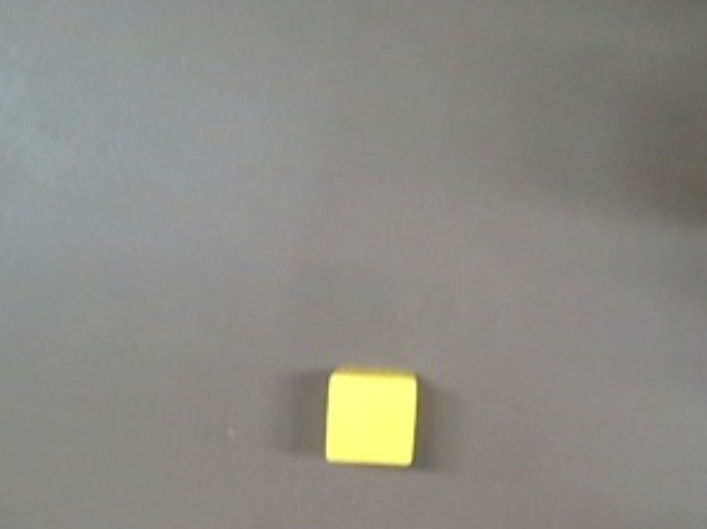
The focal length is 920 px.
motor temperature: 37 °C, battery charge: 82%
Q: Estimate how far from the lens the spot at pixel (611, 133) is. I need it in meters.
A: 0.560 meters
Q: Are the camera and the spot at pixel (296, 142) less than 0.99 meters apart? True or false?
A: True
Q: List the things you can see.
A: I can see a yellow block and the plain greyish surface it rests on.
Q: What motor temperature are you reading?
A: My motor temperature reads 37 °C.
Q: What depth does the camera see the yellow block @ (374, 419) at, in meters?
A: 0.511 meters
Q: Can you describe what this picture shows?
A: A yellow block with slightly rounded corners sits on a plain grey-brown surface, seen from above.
Q: For this image, determine the depth of the spot at pixel (620, 369). I need it in meters.
A: 0.556 meters
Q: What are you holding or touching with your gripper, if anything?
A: Nothing that can be seen.
